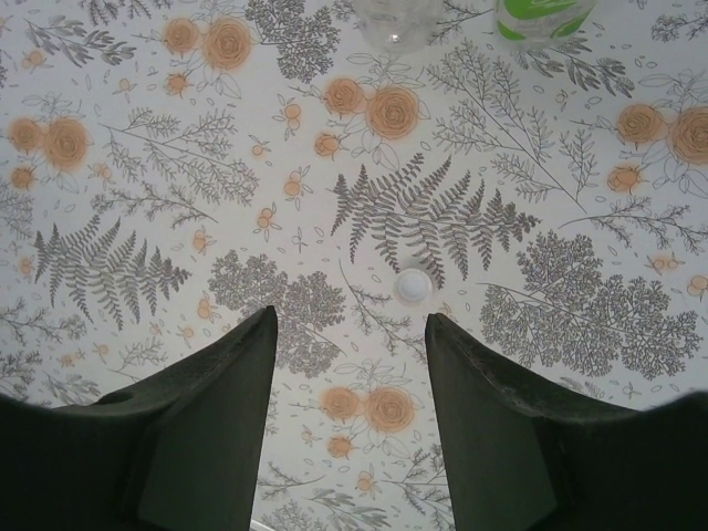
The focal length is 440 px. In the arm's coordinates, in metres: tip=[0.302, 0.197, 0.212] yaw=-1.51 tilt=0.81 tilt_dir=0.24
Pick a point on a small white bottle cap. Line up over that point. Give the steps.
Small white bottle cap: pixel (414, 287)
Going straight down, the gripper lands at: (400, 269)
Offset right in the image ≈ 0.010 m
Offset up in the image ≈ -0.014 m
Image right, in the arm's axes = (cos(yaw), sin(yaw)) = (cos(-1.51), sin(-1.51)) = (0.061, -0.998)
Image up, in the arm's axes = (-sin(yaw), cos(yaw)) = (0.998, 0.061)
Move = offset right × image right + offset up × image up = 0.010 × (0.061, -0.998) + (-0.014) × (0.998, 0.061) = (-0.013, -0.011) m
New position = tip + move = (0.302, 0.197) + (-0.013, -0.011) = (0.289, 0.186) m
Distance to move = √((-0.013)² + (-0.011)²) = 0.017 m
Already lined up (within 0.02 m)? 0.017 < 0.02, so yes
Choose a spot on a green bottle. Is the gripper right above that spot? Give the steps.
Green bottle: pixel (543, 16)
Going straight down, the gripper lands at: (400, 269)
Offset right in the image ≈ 0.088 m
Offset up in the image ≈ 0.156 m
Image right, in the arm's axes = (cos(yaw), sin(yaw)) = (cos(-1.51), sin(-1.51)) = (0.061, -0.998)
Image up, in the arm's axes = (-sin(yaw), cos(yaw)) = (0.998, 0.061)
Move = offset right × image right + offset up × image up = 0.088 × (0.061, -0.998) + 0.156 × (0.998, 0.061) = (0.161, -0.078) m
New position = tip + move = (0.302, 0.197) + (0.161, -0.078) = (0.463, 0.119) m
Distance to move = √(0.161² + (-0.078)²) = 0.179 m
Lined up (within 0.02 m)? 0.179 ≥ 0.02, so no
